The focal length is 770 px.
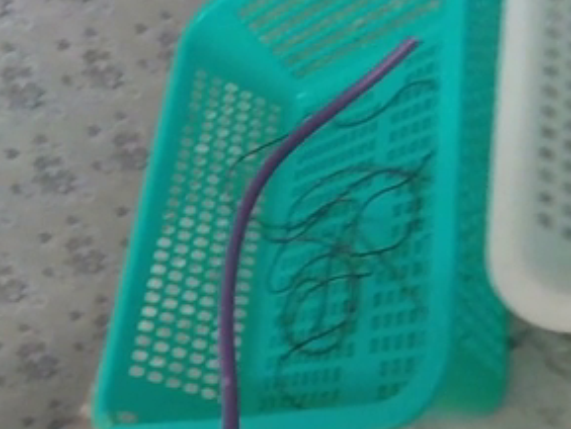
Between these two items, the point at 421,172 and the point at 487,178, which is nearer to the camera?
the point at 487,178

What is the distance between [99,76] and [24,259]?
0.20 meters

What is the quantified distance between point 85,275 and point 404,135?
373 millimetres

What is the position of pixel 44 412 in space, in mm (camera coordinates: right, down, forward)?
(-241, 198, 741)

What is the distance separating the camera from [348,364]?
0.48 meters

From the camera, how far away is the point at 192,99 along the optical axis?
0.59 meters

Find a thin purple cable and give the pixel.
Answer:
(232, 386)

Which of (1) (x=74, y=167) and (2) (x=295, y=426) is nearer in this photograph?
(2) (x=295, y=426)

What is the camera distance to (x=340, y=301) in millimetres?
511

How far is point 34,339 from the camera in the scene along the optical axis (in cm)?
72.9

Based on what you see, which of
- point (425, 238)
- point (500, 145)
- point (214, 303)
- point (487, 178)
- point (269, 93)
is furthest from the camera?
point (269, 93)

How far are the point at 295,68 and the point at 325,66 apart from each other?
0.03 meters

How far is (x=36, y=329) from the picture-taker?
73.0 cm

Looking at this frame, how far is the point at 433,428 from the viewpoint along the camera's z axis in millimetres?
425

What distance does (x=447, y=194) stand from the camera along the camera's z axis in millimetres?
345

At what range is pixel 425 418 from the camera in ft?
1.41

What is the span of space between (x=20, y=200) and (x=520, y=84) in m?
0.51

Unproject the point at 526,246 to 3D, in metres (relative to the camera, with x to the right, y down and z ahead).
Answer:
(0.092, 0.013, 0.312)
